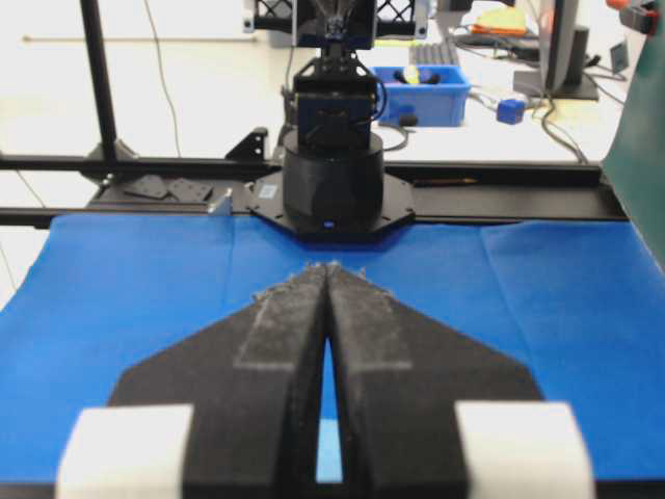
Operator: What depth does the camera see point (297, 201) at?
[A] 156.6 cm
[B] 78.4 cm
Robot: [B] 78.4 cm
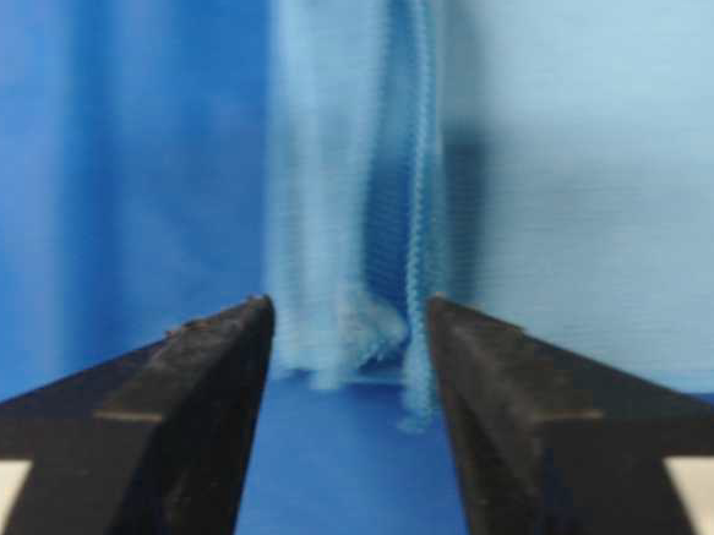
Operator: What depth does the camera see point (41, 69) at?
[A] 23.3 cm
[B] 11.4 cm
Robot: [A] 23.3 cm
